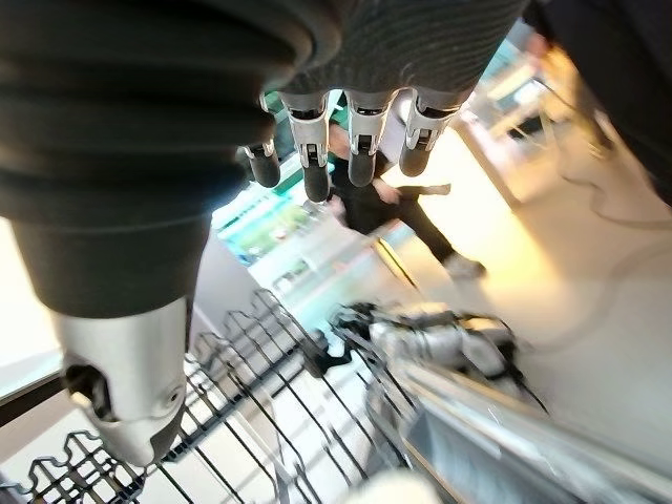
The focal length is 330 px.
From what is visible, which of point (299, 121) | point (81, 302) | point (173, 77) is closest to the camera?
point (173, 77)

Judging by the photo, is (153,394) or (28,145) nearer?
(28,145)

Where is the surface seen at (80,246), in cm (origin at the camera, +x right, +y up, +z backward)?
(-4.8, 0.4, -6.6)

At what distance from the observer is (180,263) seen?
3.10 inches

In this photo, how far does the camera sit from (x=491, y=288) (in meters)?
1.507

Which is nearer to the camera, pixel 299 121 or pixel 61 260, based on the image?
pixel 61 260

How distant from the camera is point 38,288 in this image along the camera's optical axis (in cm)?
7.4

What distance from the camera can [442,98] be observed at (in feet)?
0.343

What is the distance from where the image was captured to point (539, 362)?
40.46 inches

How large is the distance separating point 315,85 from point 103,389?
0.340 ft

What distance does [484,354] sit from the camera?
0.885 meters

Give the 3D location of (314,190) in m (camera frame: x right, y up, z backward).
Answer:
(-0.004, 0.046, -0.198)

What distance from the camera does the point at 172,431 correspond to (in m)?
0.122

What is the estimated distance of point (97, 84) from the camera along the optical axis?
47mm

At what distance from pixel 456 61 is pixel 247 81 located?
5.6 cm

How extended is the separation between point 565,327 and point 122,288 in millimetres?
1308

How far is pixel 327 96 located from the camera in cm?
12.9

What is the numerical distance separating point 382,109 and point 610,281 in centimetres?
135.0

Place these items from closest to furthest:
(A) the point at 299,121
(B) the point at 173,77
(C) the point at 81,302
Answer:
1. (B) the point at 173,77
2. (C) the point at 81,302
3. (A) the point at 299,121

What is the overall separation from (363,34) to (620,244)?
1.588 metres

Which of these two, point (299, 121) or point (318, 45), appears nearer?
point (318, 45)

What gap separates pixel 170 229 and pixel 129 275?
0.015 meters

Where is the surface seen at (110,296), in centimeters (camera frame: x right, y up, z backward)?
(-4.8, -0.7, -7.6)
